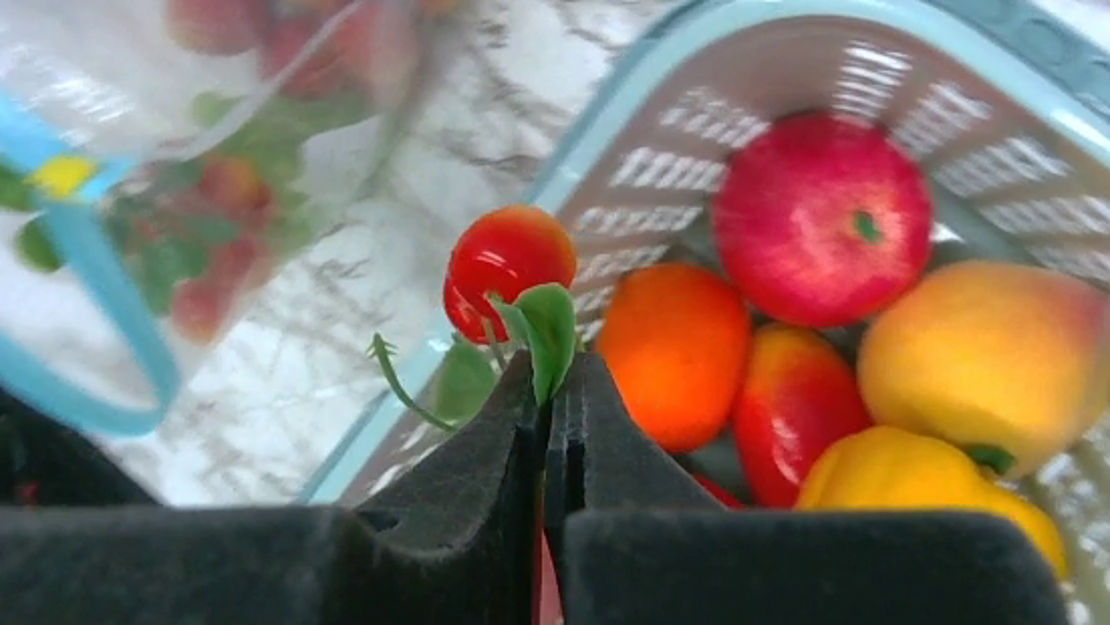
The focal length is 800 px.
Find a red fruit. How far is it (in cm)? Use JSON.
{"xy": [820, 210], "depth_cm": 26.6}
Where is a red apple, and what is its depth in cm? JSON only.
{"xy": [798, 402], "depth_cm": 29.4}
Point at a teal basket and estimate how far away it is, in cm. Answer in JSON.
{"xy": [1058, 160], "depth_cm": 17.9}
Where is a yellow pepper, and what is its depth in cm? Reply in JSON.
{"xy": [883, 468], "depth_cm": 23.5}
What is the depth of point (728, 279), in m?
0.321
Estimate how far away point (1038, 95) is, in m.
0.160
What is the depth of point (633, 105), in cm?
19.0
